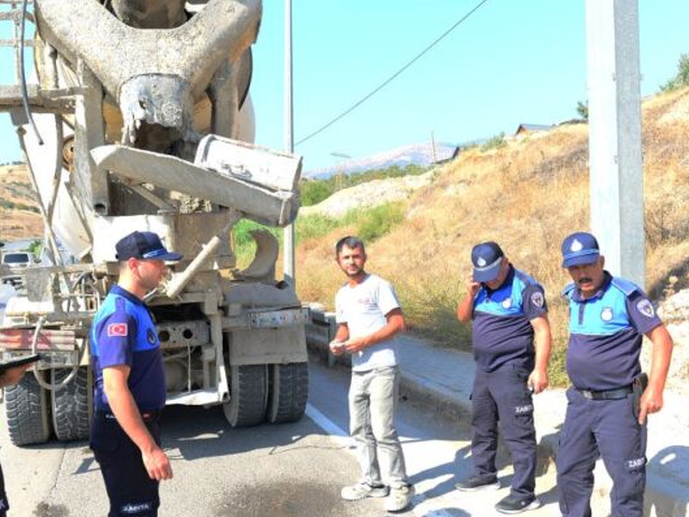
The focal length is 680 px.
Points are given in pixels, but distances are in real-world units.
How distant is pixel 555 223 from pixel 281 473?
352 inches

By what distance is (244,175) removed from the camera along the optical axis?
176 inches

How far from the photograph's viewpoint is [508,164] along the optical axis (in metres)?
20.6

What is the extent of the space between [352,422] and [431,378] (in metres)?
2.86

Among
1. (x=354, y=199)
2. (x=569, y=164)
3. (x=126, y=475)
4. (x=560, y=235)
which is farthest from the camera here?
(x=354, y=199)

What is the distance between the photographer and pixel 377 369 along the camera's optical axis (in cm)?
437

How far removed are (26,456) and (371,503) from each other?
9.72 feet

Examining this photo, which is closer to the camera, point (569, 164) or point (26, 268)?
point (26, 268)

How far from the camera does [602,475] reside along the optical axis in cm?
422

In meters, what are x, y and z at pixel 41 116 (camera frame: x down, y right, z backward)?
(-1.13, -2.40, -5.22)

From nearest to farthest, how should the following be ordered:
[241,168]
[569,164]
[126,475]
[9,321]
[126,475]
[241,168]
[9,321]
[569,164]

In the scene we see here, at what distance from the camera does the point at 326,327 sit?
33.4 ft

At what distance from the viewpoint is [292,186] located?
4448 millimetres

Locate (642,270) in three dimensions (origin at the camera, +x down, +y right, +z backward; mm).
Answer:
(95, 2408, -5685)

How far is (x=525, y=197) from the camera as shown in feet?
51.6

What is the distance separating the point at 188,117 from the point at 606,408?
3.21 meters

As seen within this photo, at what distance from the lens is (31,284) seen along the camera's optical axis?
197 inches

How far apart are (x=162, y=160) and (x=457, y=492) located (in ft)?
9.61

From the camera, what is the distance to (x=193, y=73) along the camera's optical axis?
4706 millimetres

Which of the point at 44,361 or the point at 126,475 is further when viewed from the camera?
the point at 44,361

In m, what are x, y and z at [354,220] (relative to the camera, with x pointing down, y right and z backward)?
(-1.43, 0.38, -25.78)

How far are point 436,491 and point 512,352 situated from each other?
1101mm

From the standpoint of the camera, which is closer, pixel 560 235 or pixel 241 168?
pixel 241 168
